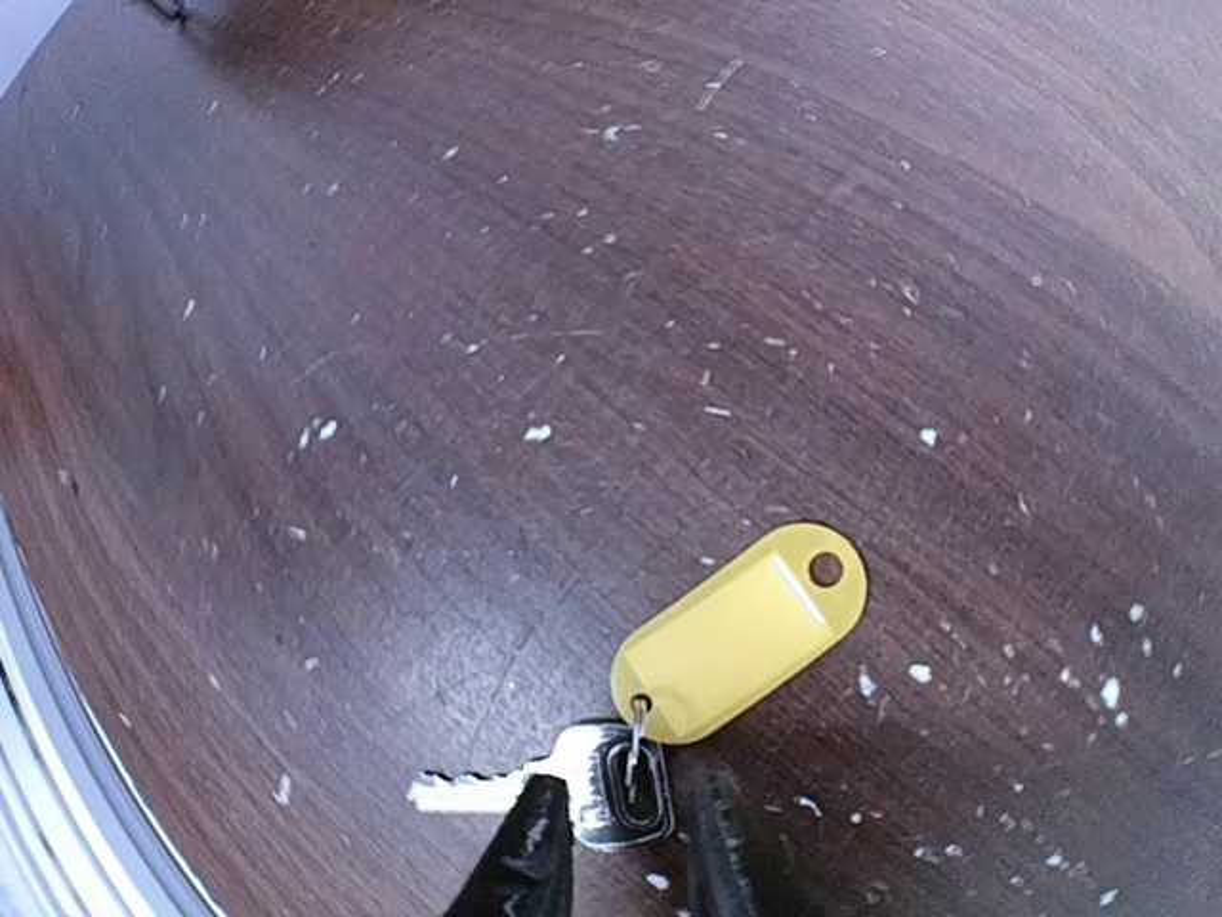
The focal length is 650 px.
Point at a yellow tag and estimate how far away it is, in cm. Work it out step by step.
Pixel: (760, 619)
Endpoints: (624, 719), (855, 549)
Size in the image = sqrt((855 - 624)^2 + (719 - 549)^2) = 287 px
True size: about 5.0 cm
Depth = focal length * true size / size in the image = 650 * 5.0 / 287 = 11.3 cm
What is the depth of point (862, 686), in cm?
10.2
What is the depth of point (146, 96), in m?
0.189
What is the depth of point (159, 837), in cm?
12.7
